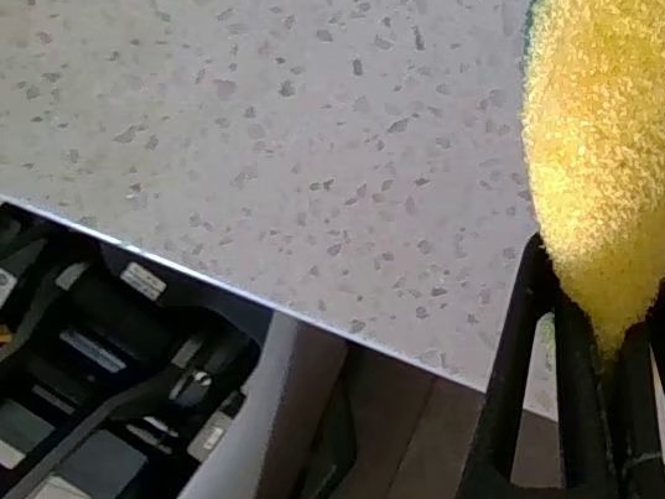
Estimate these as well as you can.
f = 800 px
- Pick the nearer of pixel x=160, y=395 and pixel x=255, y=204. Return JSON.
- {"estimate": "pixel x=255, y=204"}
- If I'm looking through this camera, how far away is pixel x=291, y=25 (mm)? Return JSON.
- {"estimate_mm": 202}
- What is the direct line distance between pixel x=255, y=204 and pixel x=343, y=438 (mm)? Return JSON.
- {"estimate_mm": 873}
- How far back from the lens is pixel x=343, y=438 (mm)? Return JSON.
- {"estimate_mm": 1049}
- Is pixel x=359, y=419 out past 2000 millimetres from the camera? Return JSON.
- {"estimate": false}
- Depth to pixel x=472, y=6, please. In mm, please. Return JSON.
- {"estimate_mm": 191}
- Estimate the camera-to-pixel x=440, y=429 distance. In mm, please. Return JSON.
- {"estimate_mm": 1191}
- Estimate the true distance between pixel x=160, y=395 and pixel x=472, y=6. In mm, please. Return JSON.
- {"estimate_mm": 915}
